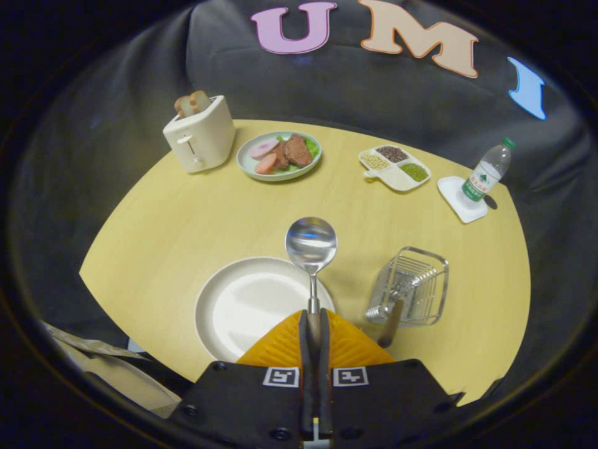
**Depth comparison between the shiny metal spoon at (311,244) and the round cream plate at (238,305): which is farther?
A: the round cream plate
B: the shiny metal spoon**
A

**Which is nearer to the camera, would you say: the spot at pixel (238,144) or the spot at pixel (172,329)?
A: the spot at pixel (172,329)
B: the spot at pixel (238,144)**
A

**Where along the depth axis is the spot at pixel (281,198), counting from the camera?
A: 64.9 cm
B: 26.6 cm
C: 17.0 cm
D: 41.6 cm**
D

